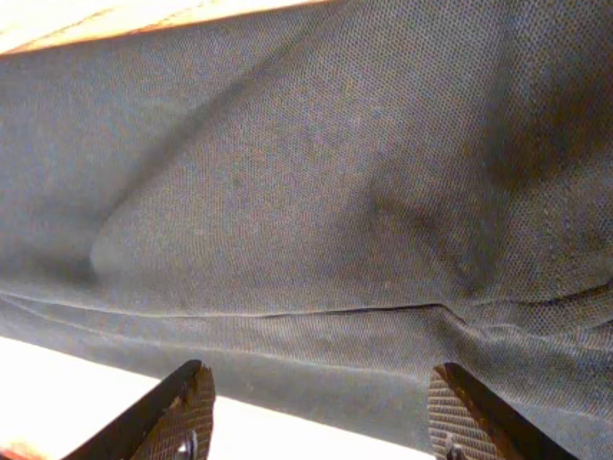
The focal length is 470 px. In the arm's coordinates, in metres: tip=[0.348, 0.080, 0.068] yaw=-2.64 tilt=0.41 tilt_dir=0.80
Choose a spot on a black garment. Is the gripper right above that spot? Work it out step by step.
Black garment: at (350, 191)
Going straight down, the gripper lands at: (398, 230)
Offset right in the picture ≈ -0.017 m
Offset up in the picture ≈ 0.009 m
Picture right, in the arm's axes = (cos(yaw), sin(yaw)) = (cos(-2.64), sin(-2.64)) = (-0.877, -0.481)
Picture up, in the arm's axes = (-sin(yaw), cos(yaw)) = (0.481, -0.877)
Move = offset right × picture right + offset up × picture up = -0.017 × (-0.877, -0.481) + 0.009 × (0.481, -0.877) = (0.019, 0.000) m
Target = tip + move = (0.348, 0.080) + (0.019, 0.000) = (0.367, 0.080) m
Length of the move = √(0.019² + 0.000²) = 0.019 m
Lined up (within 0.02 m)? 0.019 < 0.02, so yes
